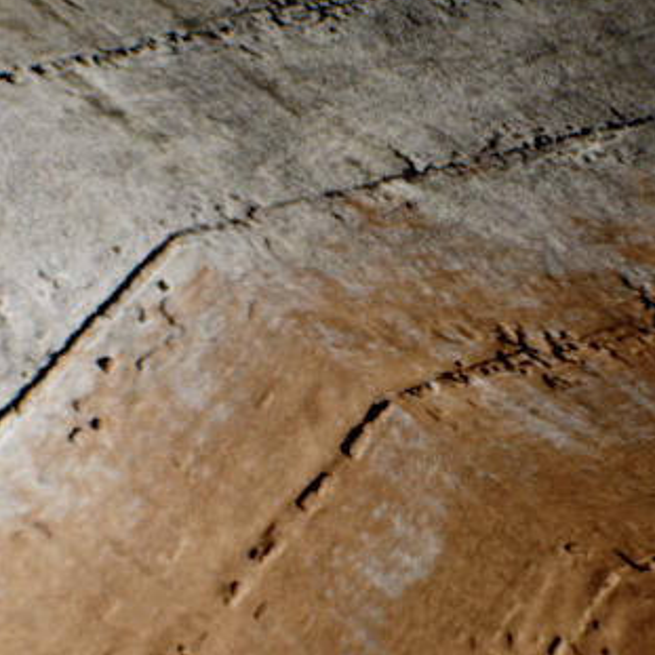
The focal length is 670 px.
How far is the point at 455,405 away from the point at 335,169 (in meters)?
0.35

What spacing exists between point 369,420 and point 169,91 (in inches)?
19.9

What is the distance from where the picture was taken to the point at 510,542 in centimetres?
74

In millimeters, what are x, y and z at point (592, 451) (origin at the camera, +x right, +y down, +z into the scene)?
(321, 150, 764)

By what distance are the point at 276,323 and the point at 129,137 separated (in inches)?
12.3

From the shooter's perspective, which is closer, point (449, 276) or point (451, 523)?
point (451, 523)

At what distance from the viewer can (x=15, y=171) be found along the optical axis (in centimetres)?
95

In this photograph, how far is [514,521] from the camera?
29.3 inches

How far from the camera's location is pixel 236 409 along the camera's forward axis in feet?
2.69

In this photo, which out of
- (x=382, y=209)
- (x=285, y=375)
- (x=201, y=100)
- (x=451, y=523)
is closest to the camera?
(x=451, y=523)

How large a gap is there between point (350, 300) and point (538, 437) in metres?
0.29

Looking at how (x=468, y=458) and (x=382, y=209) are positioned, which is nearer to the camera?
(x=468, y=458)

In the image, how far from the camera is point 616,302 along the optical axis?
828 mm

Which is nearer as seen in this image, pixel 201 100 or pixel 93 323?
pixel 93 323

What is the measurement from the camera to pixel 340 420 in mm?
806

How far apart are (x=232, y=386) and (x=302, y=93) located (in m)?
0.40

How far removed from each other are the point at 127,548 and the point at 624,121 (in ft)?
2.73

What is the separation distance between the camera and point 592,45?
37.8 inches

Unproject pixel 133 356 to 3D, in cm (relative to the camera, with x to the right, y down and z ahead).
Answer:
(-22, 4, 86)

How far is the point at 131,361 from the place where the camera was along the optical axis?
2.80 feet

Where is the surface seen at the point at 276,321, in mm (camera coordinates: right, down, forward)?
(-56, -2, 856)

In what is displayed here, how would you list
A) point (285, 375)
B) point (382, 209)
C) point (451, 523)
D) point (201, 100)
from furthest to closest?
point (201, 100) > point (382, 209) > point (285, 375) > point (451, 523)

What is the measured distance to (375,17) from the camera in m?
1.00
